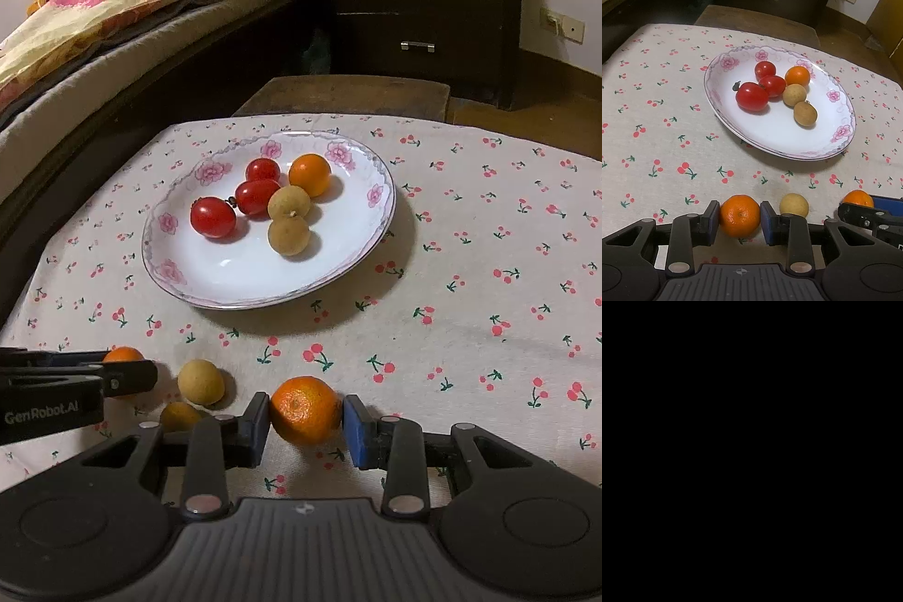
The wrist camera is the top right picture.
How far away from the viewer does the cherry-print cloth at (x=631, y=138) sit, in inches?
Maybe 7.3 inches.
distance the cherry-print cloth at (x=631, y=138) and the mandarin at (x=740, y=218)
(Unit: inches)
5.4 inches or so.
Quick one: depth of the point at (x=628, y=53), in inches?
The point at (x=628, y=53) sits about 9.9 inches away.
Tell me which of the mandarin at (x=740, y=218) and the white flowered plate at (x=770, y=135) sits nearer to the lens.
The mandarin is nearer.
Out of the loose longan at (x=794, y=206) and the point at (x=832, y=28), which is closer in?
The loose longan at (x=794, y=206), I think.
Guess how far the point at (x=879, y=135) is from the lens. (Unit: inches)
I'd say 11.0 inches.
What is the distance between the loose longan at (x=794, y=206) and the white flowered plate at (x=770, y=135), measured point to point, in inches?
It comes to 3.2 inches.
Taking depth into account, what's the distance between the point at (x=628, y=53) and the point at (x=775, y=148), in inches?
Roughly 10.4 inches.
